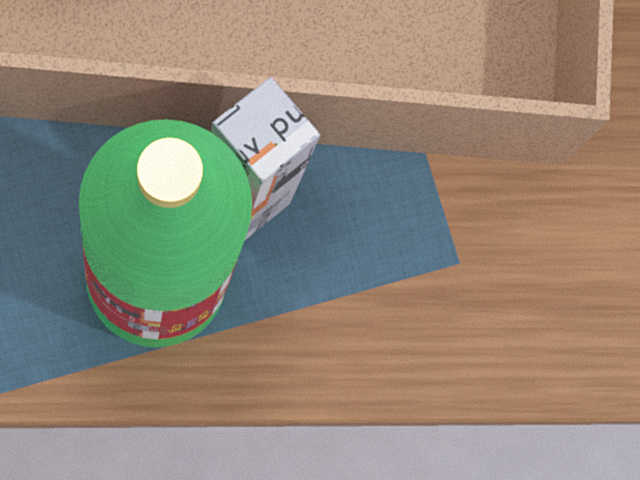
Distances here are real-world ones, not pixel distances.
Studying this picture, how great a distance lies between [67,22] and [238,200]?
1.019ft

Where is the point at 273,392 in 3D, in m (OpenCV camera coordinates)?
(-0.029, 0.096, 1.182)

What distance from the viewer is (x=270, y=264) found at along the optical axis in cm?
119.6

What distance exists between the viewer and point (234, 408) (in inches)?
46.36

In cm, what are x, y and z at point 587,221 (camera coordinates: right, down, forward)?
(17.4, -1.2, 122.4)

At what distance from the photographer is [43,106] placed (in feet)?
3.821

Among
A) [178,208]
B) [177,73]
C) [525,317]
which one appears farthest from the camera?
[525,317]

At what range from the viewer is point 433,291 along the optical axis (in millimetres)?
1205

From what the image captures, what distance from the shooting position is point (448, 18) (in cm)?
123.6

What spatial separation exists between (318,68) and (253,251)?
128 millimetres

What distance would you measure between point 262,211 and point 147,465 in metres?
0.753

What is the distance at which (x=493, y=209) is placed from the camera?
1219mm

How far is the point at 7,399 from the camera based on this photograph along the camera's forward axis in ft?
3.818

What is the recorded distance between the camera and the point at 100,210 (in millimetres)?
936

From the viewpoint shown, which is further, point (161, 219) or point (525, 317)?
point (525, 317)

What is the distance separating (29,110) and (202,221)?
11.53 inches

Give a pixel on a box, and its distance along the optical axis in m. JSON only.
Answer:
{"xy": [268, 147], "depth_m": 1.017}

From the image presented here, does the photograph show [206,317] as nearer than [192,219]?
No
